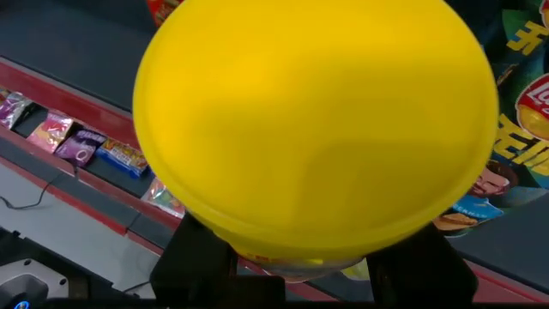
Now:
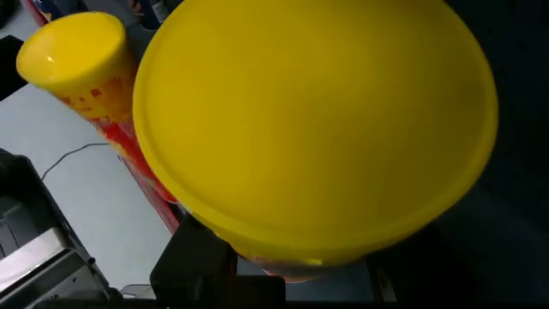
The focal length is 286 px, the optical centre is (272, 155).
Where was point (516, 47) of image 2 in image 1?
out of view
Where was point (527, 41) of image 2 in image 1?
out of view
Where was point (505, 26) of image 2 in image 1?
out of view
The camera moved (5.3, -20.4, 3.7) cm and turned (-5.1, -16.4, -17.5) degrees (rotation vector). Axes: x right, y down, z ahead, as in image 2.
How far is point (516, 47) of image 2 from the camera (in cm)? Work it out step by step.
Match in image 1: out of view, so can't triangulate
Depth: about 23.1 cm
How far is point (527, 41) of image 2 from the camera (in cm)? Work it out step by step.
Match in image 1: out of view, so can't triangulate
Depth: about 22.4 cm
